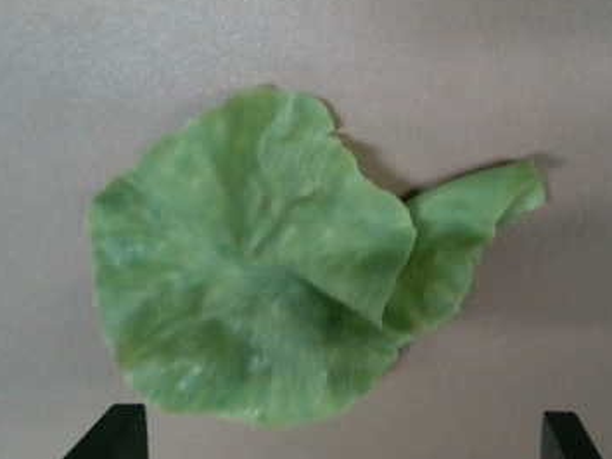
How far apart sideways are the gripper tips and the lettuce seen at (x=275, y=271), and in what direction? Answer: That's 2.6cm left.
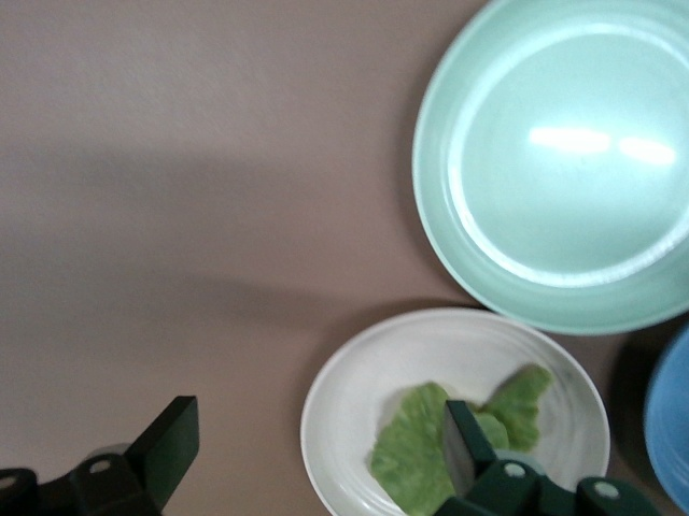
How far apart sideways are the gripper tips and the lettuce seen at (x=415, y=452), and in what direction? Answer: That's 5.7cm right.
